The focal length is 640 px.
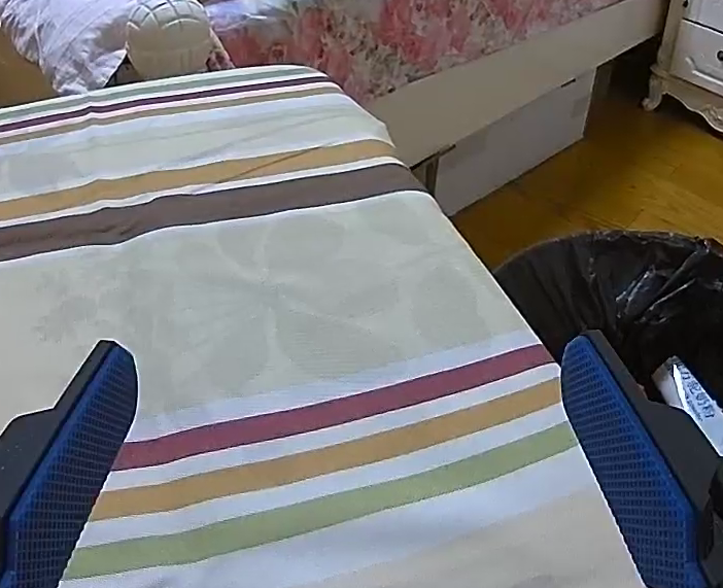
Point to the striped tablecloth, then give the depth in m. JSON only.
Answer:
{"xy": [31, 294], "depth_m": 0.270}

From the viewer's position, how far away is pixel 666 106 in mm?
1817

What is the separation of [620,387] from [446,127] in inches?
41.11

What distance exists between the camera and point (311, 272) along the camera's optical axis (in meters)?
0.294

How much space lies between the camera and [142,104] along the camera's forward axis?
41.4 cm

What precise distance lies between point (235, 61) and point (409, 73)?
1.113ft

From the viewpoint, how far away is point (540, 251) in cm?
42.4

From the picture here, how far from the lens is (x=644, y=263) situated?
43.3 centimetres

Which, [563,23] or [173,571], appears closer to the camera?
[173,571]

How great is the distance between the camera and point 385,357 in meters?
0.260

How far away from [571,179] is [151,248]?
1.373 meters

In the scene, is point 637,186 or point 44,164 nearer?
point 44,164

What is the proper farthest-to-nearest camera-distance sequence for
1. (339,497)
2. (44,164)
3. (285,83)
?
1. (285,83)
2. (44,164)
3. (339,497)

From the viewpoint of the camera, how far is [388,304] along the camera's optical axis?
0.926ft

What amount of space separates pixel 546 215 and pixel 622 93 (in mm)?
803

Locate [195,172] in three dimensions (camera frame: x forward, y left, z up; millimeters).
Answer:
(351, 96, 69)

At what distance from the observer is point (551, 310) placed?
42.4cm

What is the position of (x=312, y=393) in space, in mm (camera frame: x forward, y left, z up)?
(243, 19, -39)
